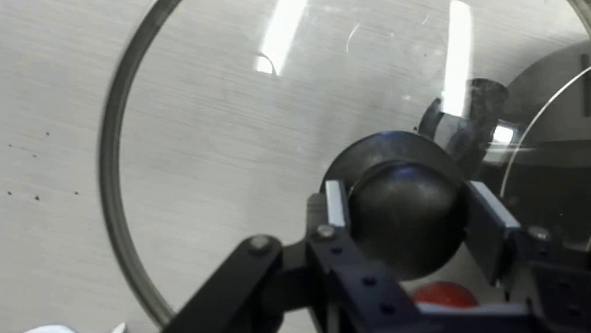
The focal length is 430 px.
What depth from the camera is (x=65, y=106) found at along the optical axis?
0.433 m

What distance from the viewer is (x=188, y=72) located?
41.1 cm

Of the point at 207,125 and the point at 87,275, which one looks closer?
the point at 207,125

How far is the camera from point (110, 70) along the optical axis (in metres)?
0.418

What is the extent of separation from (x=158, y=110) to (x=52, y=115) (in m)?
0.105

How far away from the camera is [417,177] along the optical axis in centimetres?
15.1

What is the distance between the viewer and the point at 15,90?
43.3 centimetres

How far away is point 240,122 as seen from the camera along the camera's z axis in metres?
0.421

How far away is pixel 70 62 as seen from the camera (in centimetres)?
42.0

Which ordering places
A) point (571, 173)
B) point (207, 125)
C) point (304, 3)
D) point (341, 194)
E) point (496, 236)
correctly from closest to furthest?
point (496, 236)
point (341, 194)
point (571, 173)
point (304, 3)
point (207, 125)

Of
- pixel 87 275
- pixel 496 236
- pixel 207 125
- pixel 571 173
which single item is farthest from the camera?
pixel 87 275

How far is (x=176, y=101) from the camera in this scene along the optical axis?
42.0 cm

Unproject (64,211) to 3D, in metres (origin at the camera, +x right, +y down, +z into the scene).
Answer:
(-0.238, 0.047, 0.466)

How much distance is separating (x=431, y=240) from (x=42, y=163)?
427 mm

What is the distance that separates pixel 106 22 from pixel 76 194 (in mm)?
177

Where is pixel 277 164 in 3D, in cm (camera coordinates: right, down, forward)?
(-1.8, -0.2, 43.0)

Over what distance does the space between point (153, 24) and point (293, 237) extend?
0.984 ft

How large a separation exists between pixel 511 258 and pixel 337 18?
1.004 ft

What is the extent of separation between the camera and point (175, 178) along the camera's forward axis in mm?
444

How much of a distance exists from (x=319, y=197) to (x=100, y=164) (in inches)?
4.32

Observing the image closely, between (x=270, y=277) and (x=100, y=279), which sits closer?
(x=270, y=277)

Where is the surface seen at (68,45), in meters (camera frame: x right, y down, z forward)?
(-0.210, -0.112, 0.415)

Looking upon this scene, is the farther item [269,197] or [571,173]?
[269,197]
